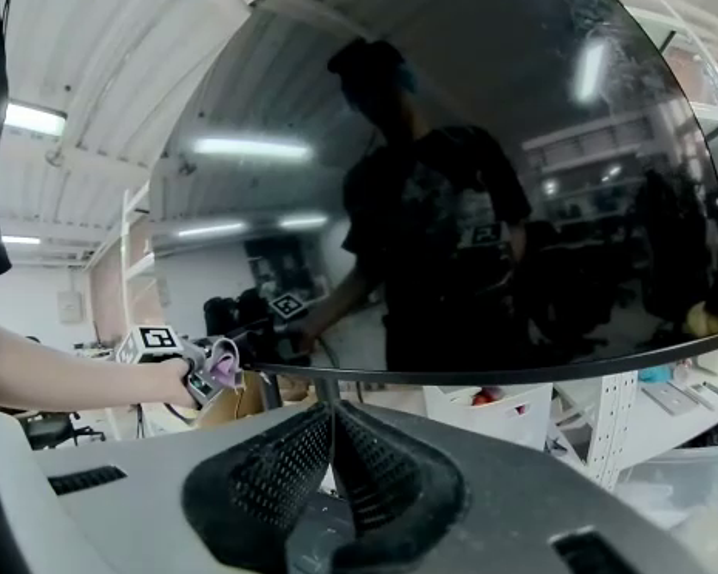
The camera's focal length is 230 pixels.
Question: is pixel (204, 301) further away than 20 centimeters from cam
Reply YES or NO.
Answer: YES

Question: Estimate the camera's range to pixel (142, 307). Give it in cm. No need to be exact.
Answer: around 110 centimeters

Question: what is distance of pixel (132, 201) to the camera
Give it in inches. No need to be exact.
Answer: around 40 inches

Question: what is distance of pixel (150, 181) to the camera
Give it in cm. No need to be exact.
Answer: around 69 centimeters

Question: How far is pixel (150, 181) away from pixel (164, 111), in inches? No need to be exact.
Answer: around 61 inches

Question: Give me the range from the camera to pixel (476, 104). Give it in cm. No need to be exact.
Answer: around 16 centimeters

